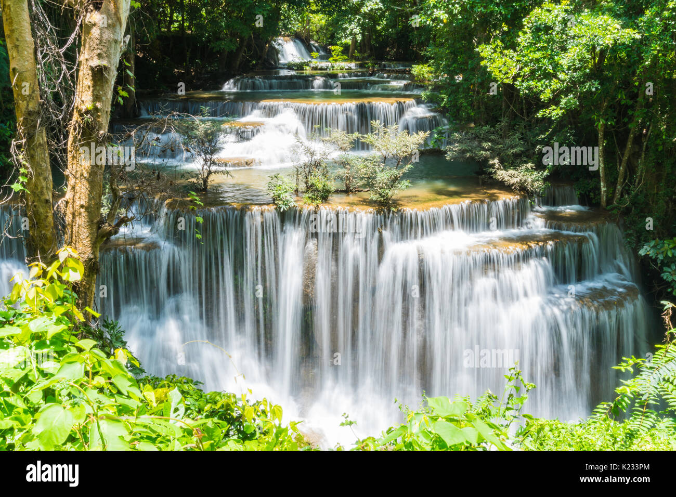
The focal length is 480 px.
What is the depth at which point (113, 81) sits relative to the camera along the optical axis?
13.4 feet

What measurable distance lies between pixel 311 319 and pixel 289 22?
62.6 ft

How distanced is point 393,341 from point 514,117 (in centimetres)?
722

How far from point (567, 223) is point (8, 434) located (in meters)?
9.77

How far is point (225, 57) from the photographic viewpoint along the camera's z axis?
68.4 ft

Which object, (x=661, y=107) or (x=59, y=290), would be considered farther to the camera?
(x=661, y=107)

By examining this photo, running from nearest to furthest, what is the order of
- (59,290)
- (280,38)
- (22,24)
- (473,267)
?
1. (59,290)
2. (22,24)
3. (473,267)
4. (280,38)

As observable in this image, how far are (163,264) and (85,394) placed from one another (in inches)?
288

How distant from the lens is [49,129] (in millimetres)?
4270

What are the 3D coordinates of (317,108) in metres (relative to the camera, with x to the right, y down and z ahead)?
(-0.58, -4.07, 14.08)

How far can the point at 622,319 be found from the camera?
28.0 ft

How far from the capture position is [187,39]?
20641 millimetres

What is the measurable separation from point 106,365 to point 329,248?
6898 mm

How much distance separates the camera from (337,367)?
8656 millimetres

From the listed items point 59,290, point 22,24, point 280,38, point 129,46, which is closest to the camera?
point 59,290

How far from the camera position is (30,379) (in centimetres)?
200

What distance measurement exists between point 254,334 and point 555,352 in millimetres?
5348

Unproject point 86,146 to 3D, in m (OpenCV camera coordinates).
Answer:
(-2.09, -0.85, 4.00)

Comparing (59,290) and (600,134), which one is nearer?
(59,290)

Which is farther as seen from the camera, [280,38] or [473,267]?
[280,38]

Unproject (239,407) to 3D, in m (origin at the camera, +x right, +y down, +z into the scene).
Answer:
(-0.63, 1.02, 3.10)

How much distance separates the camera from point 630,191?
1010cm

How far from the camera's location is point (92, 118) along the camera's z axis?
156 inches
